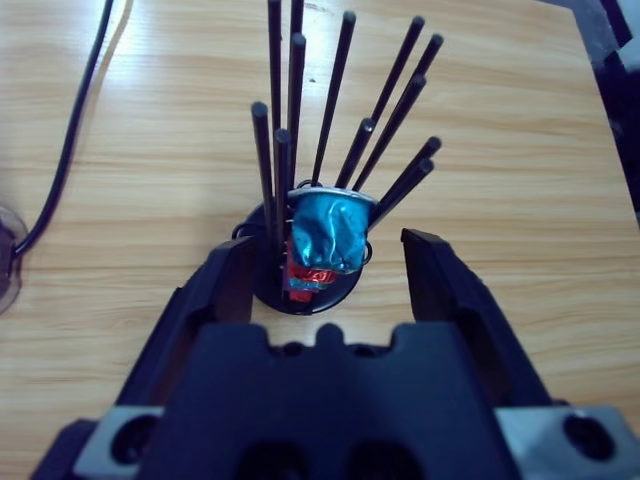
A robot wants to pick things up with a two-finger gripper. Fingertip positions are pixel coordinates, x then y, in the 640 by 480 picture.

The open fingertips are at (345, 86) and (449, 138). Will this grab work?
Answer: Yes

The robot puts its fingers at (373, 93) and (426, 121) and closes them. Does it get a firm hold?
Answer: Yes

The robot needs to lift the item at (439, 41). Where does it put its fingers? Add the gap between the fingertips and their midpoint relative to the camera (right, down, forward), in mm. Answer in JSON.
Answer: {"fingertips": [[372, 97], [408, 146]], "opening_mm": 24, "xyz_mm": [23, -50, 112]}

